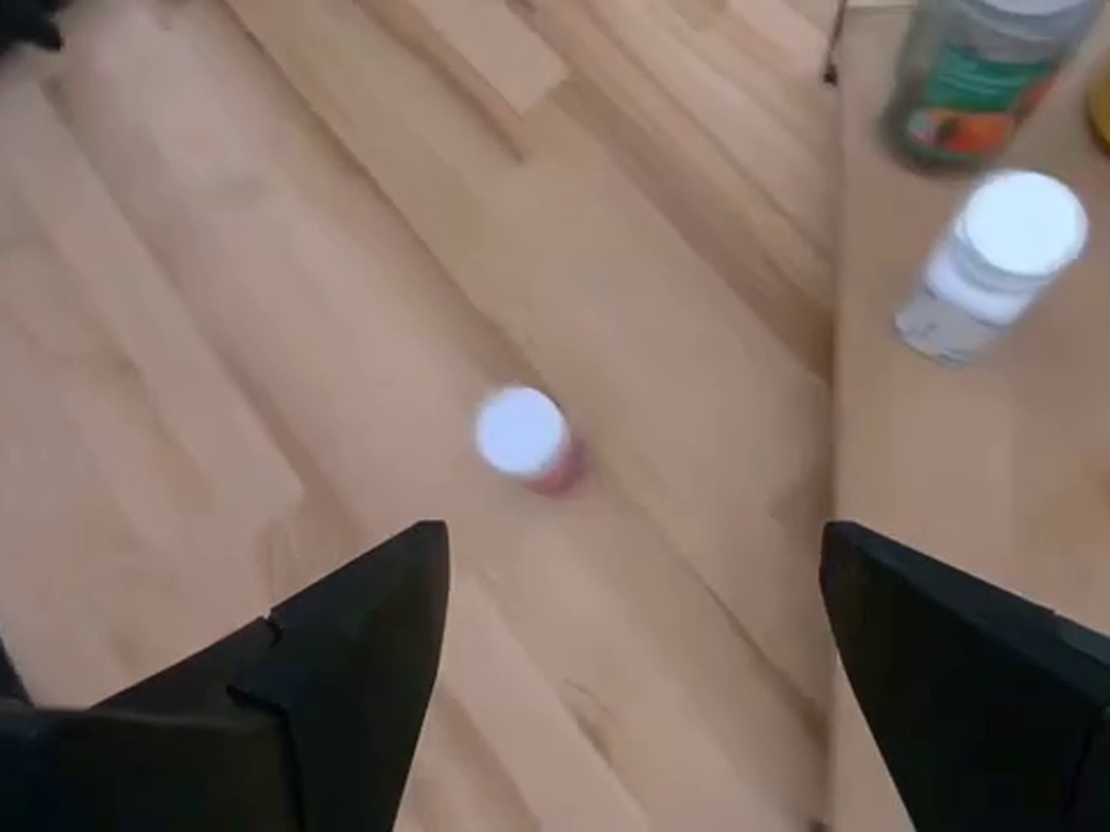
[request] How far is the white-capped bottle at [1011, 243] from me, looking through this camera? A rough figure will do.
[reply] 26 centimetres
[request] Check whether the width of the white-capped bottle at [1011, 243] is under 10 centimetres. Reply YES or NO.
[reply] YES
